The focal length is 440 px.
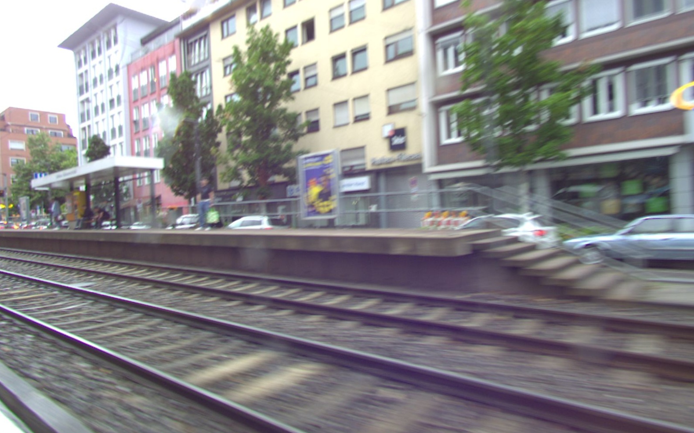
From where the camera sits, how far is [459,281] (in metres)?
8.39

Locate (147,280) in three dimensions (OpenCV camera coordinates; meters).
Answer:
(-4.67, 1.47, 10.08)

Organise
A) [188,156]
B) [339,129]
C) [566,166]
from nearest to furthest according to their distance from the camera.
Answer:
[566,166], [339,129], [188,156]

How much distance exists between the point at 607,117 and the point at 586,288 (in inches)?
504

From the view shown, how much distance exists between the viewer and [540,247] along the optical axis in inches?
336

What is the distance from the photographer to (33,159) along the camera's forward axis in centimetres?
7248

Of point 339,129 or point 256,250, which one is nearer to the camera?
point 256,250

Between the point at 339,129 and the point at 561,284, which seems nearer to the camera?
the point at 561,284

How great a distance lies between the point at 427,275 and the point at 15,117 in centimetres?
8829

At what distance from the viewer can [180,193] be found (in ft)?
96.9

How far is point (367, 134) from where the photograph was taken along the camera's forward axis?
24.2 m

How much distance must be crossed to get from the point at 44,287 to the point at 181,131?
64.6 ft

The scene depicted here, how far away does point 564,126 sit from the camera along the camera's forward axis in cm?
1457

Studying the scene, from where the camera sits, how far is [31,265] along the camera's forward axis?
14841 mm

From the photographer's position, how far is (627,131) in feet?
54.6

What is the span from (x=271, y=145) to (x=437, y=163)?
9836 millimetres

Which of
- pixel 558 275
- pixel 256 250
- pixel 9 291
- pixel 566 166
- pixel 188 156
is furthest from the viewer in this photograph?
pixel 188 156

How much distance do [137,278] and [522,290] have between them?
28.1 feet

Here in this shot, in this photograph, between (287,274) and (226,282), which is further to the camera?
(287,274)

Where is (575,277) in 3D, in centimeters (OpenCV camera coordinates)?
(351, 91, 690)

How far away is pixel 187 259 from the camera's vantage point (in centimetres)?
1423

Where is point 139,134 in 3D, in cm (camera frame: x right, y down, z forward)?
(-1953, -756, 4040)

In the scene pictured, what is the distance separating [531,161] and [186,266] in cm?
1156
